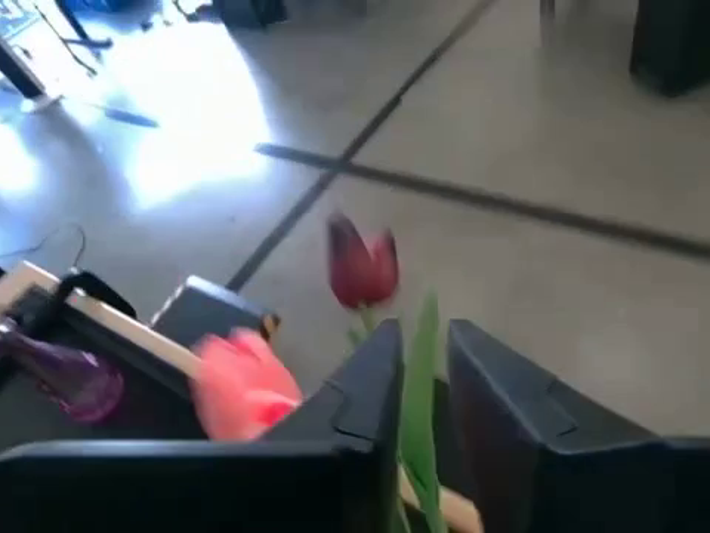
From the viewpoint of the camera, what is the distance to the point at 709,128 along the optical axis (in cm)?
160.9

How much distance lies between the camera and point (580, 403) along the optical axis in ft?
0.215

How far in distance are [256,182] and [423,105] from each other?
0.844 metres

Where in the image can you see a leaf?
(422,372)

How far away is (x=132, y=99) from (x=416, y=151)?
6.924ft

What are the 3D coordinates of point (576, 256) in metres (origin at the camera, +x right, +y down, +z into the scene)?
(0.696, -0.030, 1.464)

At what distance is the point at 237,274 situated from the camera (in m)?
1.873

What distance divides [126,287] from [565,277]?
1683mm

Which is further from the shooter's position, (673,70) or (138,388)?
(673,70)

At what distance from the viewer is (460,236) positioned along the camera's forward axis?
1661mm

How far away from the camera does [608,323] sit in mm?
1302

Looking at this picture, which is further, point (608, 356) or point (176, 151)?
point (176, 151)

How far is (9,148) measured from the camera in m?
3.216

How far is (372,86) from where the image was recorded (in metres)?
2.426

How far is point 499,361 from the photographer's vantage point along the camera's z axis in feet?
0.264

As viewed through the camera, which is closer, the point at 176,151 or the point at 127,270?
the point at 127,270

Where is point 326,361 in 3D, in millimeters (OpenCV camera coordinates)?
(-87, 297, 1510)

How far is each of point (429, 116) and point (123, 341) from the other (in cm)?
181.6
